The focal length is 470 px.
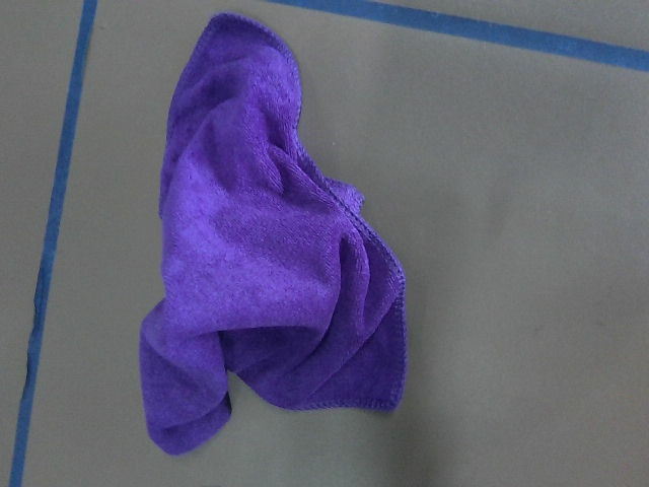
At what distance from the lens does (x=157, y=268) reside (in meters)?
0.300

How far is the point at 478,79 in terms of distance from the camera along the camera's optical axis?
0.834 feet

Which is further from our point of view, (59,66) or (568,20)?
(59,66)

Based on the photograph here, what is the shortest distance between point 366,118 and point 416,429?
18.5cm

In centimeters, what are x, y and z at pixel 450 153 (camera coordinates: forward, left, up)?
(26.0, -6.9, 4.9)

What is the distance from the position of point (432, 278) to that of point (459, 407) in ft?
0.254

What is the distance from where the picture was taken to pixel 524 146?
0.830ft

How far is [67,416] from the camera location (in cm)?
32.3

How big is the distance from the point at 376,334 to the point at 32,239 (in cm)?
23.6

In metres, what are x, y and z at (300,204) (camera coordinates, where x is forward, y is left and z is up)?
(0.253, 0.014, 0.020)

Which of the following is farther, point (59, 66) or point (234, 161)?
point (59, 66)

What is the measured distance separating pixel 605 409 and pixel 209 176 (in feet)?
0.830

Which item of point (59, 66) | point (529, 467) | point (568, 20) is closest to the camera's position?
point (568, 20)

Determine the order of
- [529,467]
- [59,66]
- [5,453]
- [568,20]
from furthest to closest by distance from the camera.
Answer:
[5,453] > [59,66] > [529,467] > [568,20]

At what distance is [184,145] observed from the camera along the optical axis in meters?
0.276

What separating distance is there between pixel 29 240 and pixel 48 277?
1.08 inches

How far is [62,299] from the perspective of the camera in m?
0.315

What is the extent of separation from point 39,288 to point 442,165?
0.903ft

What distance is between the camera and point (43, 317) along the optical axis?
0.319 metres

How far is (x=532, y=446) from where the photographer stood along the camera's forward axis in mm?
268

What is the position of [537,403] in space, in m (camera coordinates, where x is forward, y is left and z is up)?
(0.265, -0.120, -0.091)

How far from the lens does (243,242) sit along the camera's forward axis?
0.236 m
